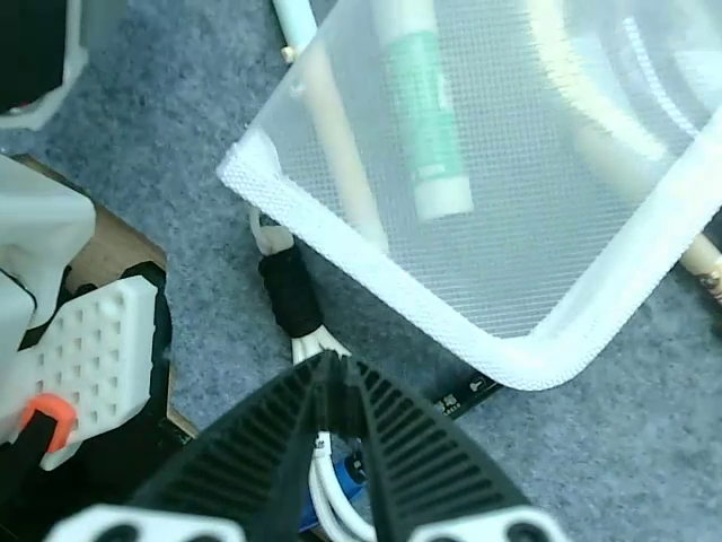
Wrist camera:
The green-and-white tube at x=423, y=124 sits 0.182m from the camera.
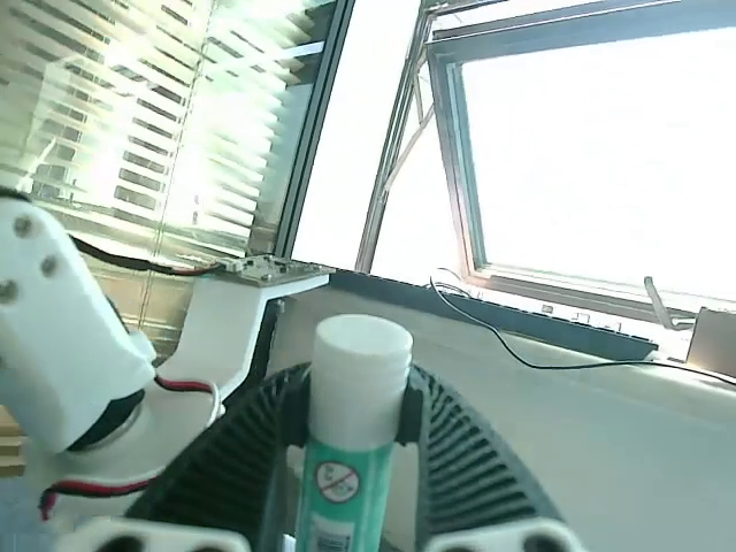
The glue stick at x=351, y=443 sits 0.113m from the camera.
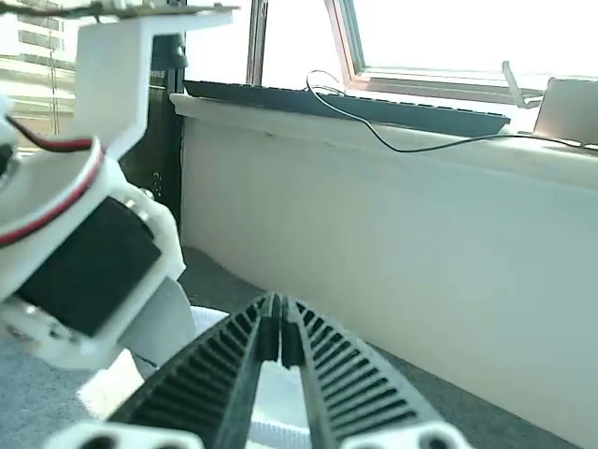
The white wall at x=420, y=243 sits 0.466m from the camera.
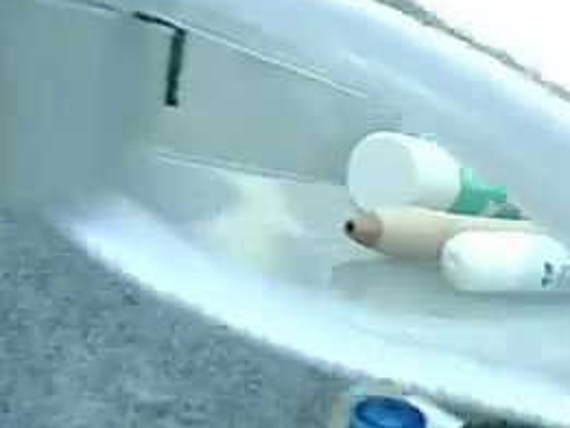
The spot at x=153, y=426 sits 0.315m from the camera.
